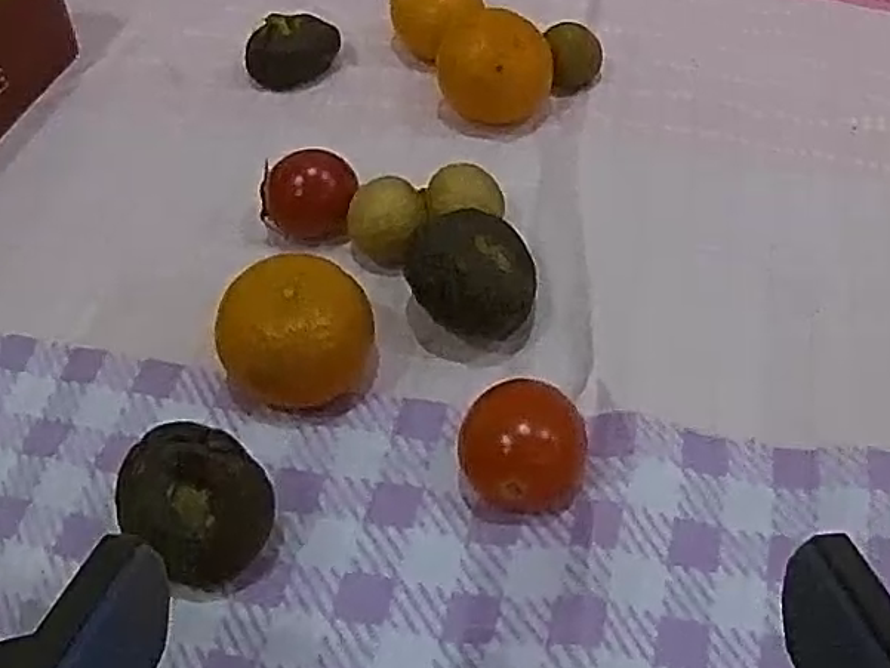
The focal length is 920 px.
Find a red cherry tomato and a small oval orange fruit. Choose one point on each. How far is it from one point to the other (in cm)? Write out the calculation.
Red cherry tomato: at (520, 440), depth ≈ 20.8 cm
Small oval orange fruit: at (298, 319), depth ≈ 22.5 cm
Gap in the image plane ≈ 6.1 cm
Depth gap = 22.5 - 20.8 = 1.7 cm
Total distance = √(gap in the image plane² + depth gap²) = √(6.1² + 1.7²) = 6.3 cm
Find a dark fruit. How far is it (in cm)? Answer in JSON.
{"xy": [190, 486], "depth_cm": 19.8}
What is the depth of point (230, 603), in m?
0.203
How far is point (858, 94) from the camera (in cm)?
33.3
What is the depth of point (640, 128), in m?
0.317
